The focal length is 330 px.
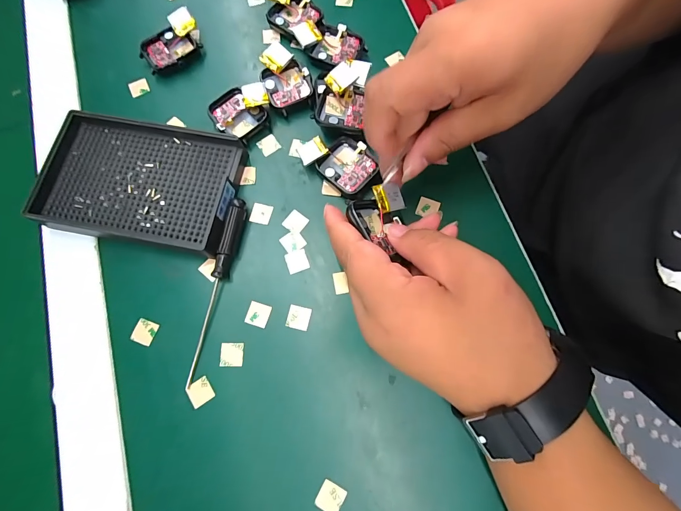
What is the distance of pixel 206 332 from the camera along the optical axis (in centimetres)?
23.2

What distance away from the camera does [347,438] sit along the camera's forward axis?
211mm

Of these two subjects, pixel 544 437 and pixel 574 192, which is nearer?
pixel 544 437

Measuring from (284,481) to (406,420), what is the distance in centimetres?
8.6

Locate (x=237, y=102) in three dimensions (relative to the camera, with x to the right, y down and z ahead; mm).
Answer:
(-84, -125, 269)

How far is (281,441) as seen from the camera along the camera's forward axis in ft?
0.70

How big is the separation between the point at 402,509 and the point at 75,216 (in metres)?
0.30

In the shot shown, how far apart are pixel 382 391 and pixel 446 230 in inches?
4.45

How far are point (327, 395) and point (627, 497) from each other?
15.6 cm

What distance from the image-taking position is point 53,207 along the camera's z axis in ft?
0.79

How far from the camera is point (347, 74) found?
254 mm

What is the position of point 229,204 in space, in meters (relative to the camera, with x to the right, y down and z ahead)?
(-0.080, -0.037, 0.239)

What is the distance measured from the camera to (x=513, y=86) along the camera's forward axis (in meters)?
0.17

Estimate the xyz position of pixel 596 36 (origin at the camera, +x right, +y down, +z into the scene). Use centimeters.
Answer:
(13.0, -11.1, 16.9)

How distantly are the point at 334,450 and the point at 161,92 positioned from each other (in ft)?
1.04

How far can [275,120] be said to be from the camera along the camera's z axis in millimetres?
272

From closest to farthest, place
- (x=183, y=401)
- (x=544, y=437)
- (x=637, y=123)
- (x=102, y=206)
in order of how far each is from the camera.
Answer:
(x=544, y=437), (x=183, y=401), (x=102, y=206), (x=637, y=123)

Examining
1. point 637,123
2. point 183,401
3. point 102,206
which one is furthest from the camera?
point 637,123

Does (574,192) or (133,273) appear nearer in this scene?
(133,273)

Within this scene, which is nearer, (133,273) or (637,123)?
(133,273)

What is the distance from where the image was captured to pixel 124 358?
22.7 cm

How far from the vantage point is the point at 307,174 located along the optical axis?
10.24 inches

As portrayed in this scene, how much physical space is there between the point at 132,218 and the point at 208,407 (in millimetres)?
144
